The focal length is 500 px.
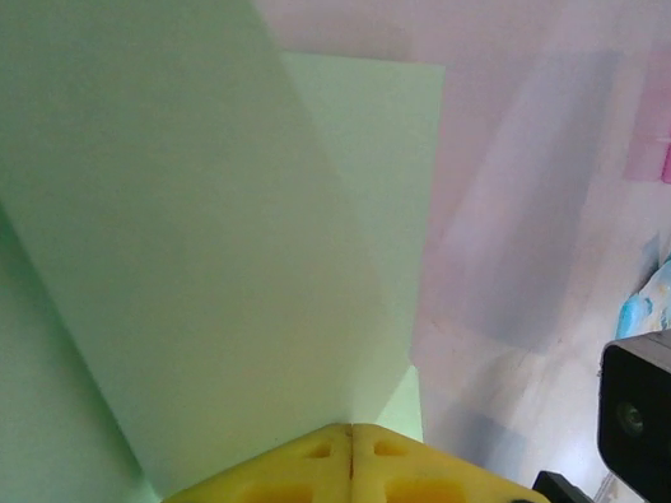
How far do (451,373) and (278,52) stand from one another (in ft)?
0.324

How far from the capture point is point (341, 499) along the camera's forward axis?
0.064m

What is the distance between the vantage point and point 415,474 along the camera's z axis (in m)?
0.070

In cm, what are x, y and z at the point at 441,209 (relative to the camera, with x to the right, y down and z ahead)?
(2.3, -0.9, 10.8)

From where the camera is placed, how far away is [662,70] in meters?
0.251

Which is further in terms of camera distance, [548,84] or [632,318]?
[632,318]

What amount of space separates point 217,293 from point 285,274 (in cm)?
1.3

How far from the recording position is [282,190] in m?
0.075

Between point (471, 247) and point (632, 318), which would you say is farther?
point (632, 318)

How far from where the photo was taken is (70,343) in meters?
0.054

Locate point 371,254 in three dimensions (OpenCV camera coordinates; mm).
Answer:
(7, 1, 92)

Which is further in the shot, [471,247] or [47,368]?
[471,247]

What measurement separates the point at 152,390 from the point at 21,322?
23 millimetres

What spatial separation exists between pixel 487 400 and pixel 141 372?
12.8 centimetres

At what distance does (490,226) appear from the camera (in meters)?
0.131

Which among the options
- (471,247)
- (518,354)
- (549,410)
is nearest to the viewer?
(471,247)

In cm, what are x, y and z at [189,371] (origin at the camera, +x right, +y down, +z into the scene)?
(-2.2, 1.8, 7.4)

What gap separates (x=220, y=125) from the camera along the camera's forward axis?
0.202 feet

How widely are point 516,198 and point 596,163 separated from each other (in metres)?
0.080

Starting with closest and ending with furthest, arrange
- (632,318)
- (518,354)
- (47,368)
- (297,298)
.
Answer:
(47,368), (297,298), (518,354), (632,318)

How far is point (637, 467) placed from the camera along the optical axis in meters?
0.141

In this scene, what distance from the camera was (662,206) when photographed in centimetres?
36.1

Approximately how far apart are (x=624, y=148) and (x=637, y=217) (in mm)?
86
